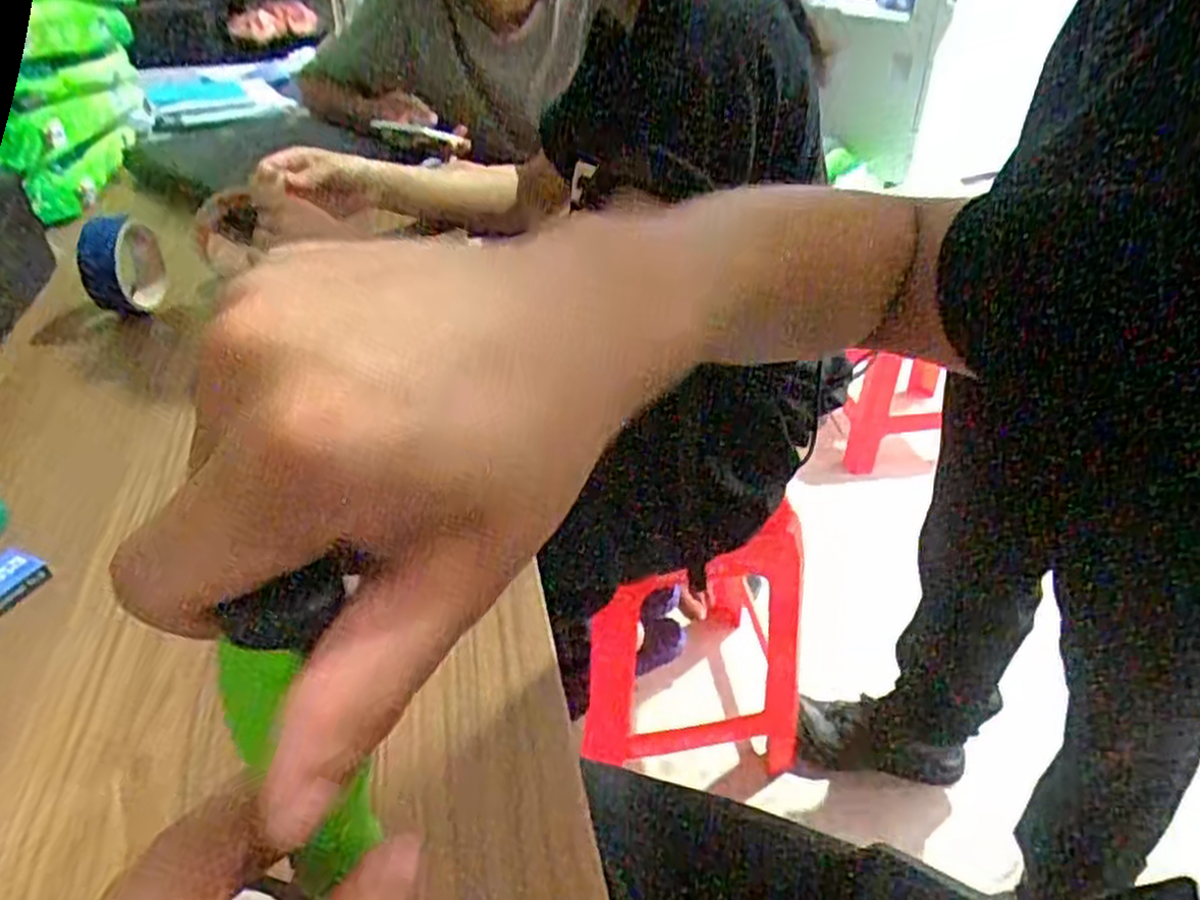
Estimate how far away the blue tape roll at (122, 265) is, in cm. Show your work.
Endpoints: (123, 215), (123, 315)
Physical size ≈ 9.2 cm
Size in the image = 315 - 215 = 100 px
Focal length ≈ 810 px
Distance = focal length × physical size / size in the image = 810 × 9.2 / 100 = 74.5 cm
